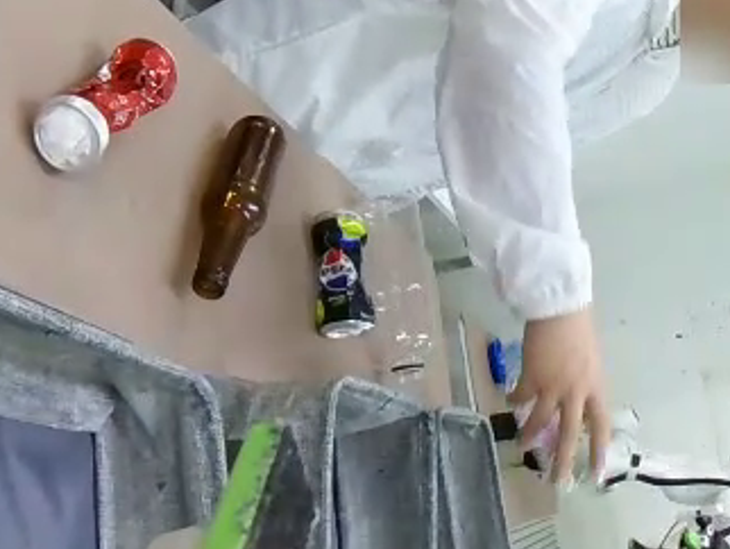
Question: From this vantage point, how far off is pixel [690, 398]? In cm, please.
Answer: About 369.9 cm from the camera.

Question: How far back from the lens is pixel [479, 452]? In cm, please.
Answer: Its depth is about 114.2 cm.

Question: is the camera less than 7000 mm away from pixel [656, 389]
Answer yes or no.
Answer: yes

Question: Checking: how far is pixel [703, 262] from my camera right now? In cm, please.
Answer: It's roughly 386.8 cm from the lens.

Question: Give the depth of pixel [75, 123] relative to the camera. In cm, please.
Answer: Approximately 46.3 cm.

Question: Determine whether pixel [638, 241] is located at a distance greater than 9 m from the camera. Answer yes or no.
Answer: no

